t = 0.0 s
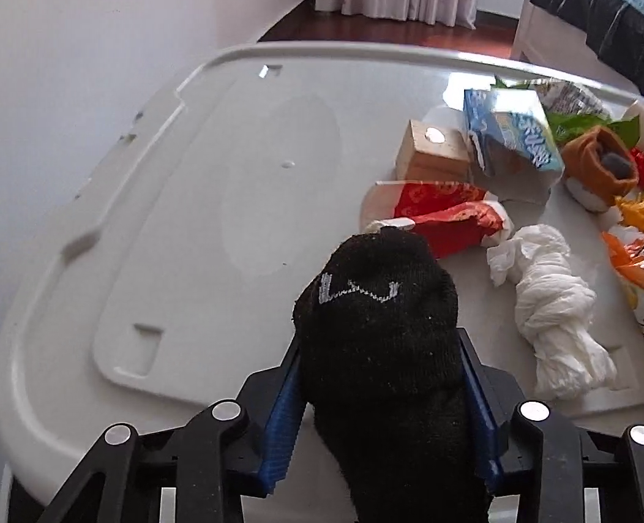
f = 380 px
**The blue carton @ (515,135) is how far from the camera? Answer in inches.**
7.5

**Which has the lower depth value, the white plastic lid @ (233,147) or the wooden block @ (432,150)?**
wooden block

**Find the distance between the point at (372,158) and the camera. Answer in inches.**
9.5

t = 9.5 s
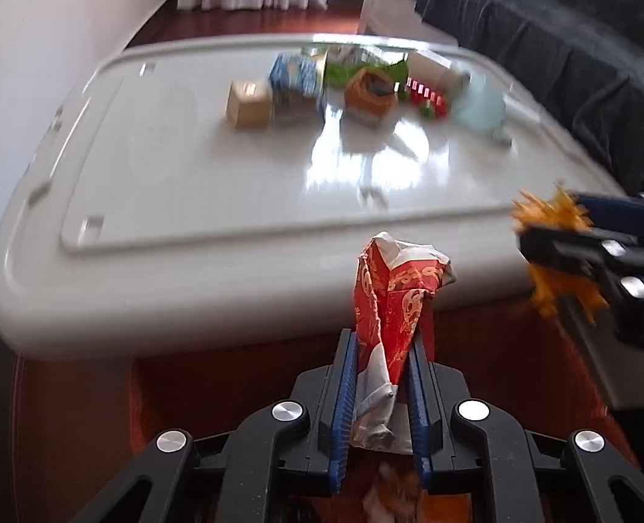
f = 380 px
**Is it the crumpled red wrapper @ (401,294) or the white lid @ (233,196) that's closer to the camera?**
crumpled red wrapper

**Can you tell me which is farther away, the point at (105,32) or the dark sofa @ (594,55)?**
point at (105,32)

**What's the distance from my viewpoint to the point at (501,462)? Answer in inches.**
2.3

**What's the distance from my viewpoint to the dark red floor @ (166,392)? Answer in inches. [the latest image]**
10.3

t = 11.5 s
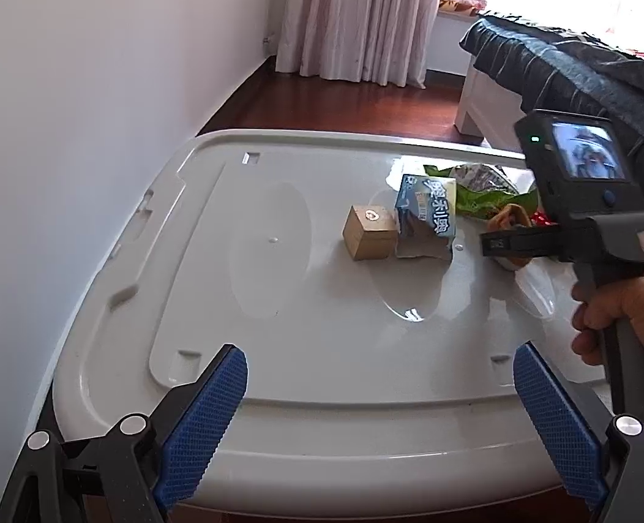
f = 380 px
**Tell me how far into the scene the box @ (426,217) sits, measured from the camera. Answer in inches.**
12.3

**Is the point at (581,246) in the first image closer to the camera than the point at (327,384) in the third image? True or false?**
true

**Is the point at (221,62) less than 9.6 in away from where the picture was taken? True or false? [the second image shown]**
false

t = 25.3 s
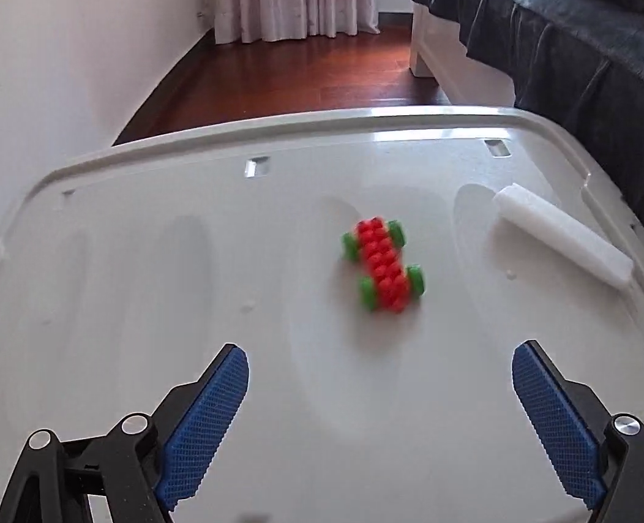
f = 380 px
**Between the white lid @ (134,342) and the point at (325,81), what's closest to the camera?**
white lid @ (134,342)

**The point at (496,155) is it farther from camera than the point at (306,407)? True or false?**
true

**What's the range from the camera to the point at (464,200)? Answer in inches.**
11.1

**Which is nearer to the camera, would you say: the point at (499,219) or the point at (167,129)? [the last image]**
point at (499,219)

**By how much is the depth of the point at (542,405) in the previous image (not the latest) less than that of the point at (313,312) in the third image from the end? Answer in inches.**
5.9

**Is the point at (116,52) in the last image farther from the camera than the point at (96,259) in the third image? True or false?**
true

